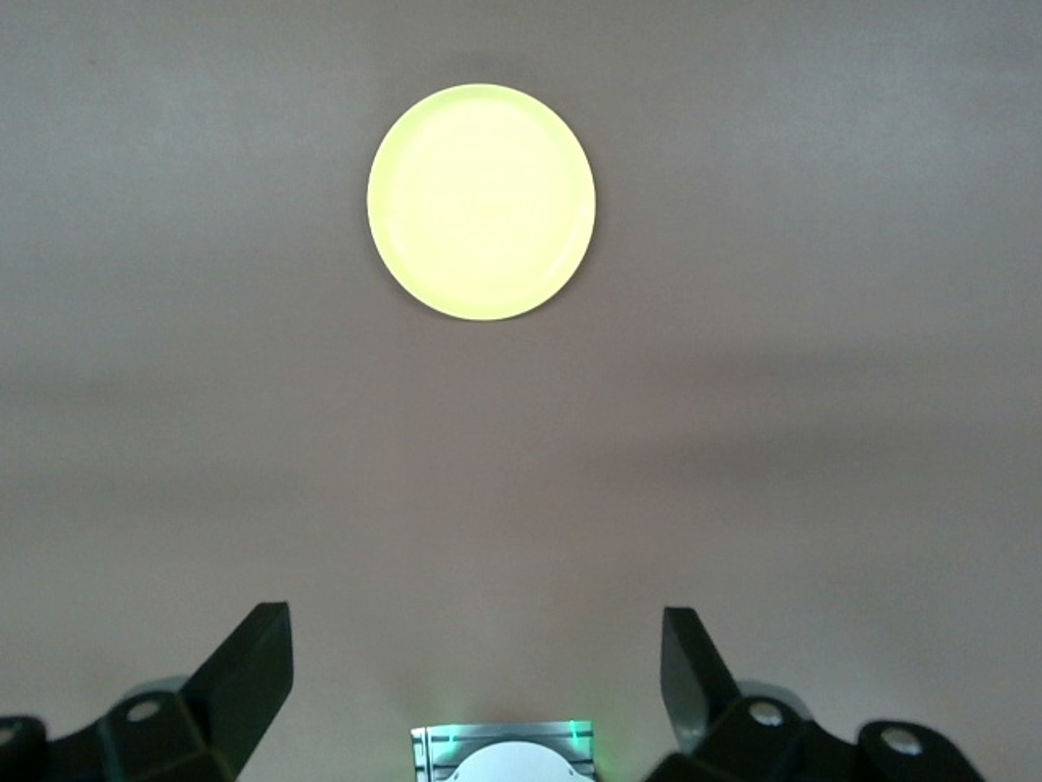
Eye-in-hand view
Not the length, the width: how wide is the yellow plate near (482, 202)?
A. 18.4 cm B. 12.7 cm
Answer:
A. 18.4 cm
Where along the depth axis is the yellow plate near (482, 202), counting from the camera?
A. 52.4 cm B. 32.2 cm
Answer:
A. 52.4 cm
